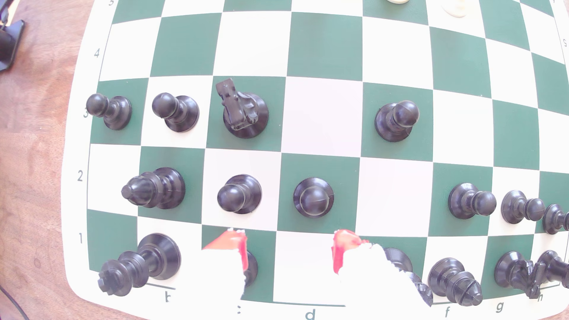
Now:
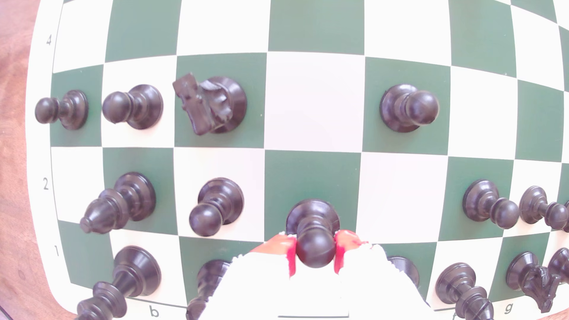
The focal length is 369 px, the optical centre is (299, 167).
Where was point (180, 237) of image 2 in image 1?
[203, 226]
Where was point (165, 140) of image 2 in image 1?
[198, 142]
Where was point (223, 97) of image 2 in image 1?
[252, 104]
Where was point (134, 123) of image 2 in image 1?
[173, 125]
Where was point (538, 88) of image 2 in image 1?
[512, 105]
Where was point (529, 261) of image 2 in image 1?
[515, 258]
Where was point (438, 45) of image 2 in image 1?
[423, 72]
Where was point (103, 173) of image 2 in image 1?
[139, 168]
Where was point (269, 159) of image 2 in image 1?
[285, 160]
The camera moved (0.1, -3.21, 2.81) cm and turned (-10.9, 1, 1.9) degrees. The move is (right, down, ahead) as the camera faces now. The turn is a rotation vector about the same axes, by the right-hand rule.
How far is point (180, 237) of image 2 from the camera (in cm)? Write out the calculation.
Same point in image 1: (203, 226)
Lens distortion: too large to triangulate
Estimated depth ~ 14.7 cm
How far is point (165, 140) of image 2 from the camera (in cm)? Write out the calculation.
Same point in image 1: (198, 142)
Lens distortion: too large to triangulate
Estimated depth ~ 13.9 cm
